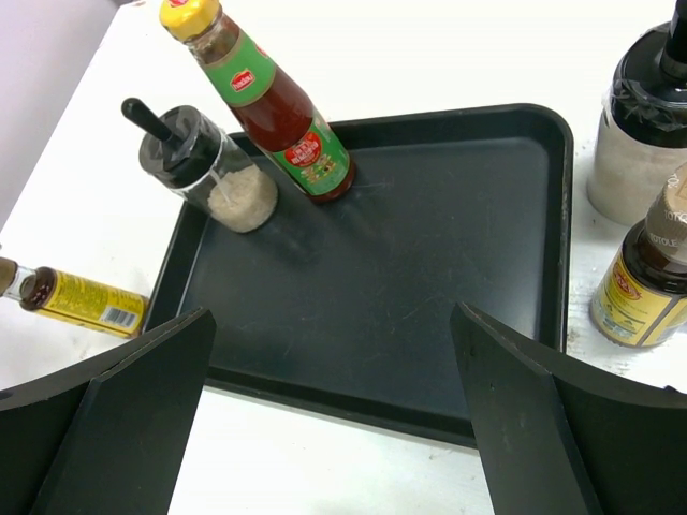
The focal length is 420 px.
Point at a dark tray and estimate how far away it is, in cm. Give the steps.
Location: (330, 300)
Opposite edges: (352, 420), (365, 121)
Size in pixels = sqrt((365 - 352)**2 + (420 - 121)**2) = 299 px
Real size ~ 23.8 cm
Depth = focal length * real size / size in pixels = 420 * 23.8 / 299 = 33.4 cm
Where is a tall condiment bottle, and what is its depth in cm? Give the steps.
Location: (275, 112)
Opposite edges: (235, 114), (281, 71)
Size in pixels = sqrt((281 - 235)**2 + (114 - 71)**2) = 63 px
Real size ~ 4.1 cm
Depth = focal length * real size / size in pixels = 420 * 4.1 / 63 = 27.3 cm
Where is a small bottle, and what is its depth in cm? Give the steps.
Location: (54, 294)
Opposite edges: (63, 320), (76, 275)
Size in pixels = sqrt((76 - 63)**2 + (320 - 275)**2) = 47 px
Real size ~ 3.7 cm
Depth = focal length * real size / size in pixels = 420 * 3.7 / 47 = 33.1 cm
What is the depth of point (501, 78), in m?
0.35
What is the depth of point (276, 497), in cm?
30.1
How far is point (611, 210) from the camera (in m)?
0.27
